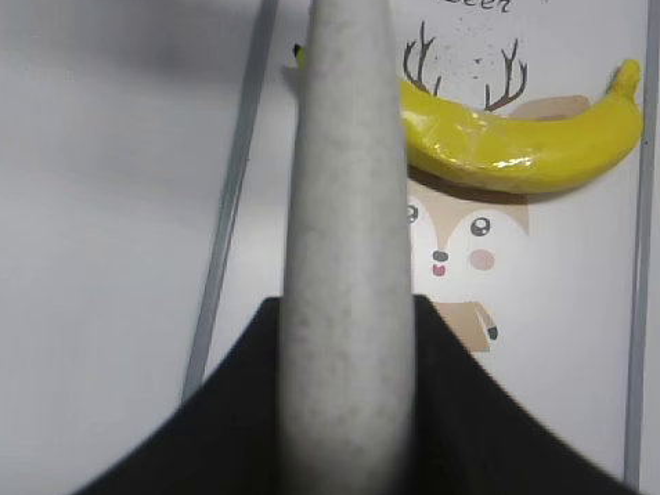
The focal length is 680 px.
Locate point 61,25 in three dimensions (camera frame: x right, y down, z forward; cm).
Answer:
(-14.4, -11.9, 36.6)

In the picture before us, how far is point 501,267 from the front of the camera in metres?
0.35

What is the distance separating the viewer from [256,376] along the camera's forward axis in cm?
9.2

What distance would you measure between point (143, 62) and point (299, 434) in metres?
0.32

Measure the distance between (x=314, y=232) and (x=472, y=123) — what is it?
0.853ft

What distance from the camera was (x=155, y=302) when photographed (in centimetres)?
34.3

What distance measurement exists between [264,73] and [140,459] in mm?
314

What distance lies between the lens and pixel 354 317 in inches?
3.49

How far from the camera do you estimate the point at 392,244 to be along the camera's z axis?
0.09 meters

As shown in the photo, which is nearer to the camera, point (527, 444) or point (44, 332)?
point (527, 444)

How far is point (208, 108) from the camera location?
1.188ft

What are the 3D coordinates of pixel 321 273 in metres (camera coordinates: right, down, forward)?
(-0.001, 0.003, 0.091)

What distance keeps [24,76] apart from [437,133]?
0.715ft

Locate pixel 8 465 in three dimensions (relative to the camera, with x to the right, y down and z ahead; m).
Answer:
(-0.147, 0.100, 0.327)

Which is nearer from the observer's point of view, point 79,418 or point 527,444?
point 527,444

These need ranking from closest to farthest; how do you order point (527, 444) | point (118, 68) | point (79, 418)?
point (527, 444), point (79, 418), point (118, 68)

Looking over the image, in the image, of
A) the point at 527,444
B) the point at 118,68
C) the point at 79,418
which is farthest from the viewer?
the point at 118,68

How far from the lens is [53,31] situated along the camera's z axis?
0.36 m

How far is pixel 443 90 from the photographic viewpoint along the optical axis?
369 mm

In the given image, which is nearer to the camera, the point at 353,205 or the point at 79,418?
the point at 353,205

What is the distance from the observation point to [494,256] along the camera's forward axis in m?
0.35

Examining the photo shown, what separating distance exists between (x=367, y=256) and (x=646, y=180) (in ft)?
1.07

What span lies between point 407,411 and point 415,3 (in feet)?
1.09
